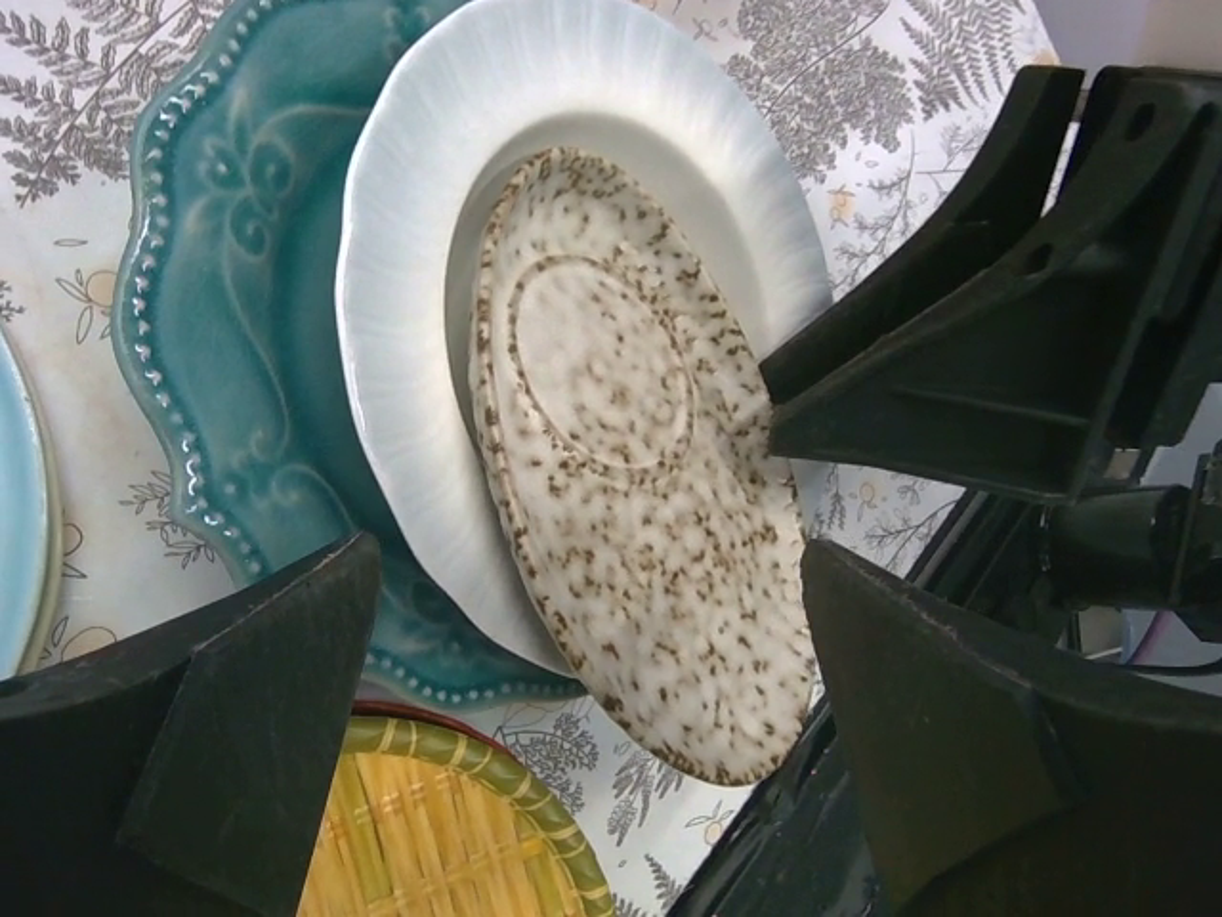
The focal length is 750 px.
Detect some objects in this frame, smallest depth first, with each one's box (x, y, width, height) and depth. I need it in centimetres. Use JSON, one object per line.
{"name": "light blue plate", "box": [113, 0, 467, 709], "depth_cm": 16.4}
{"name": "white bowl", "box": [336, 0, 495, 672], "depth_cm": 17.7}
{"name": "yellow woven basket", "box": [298, 716, 317, 201], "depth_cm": 21.2}

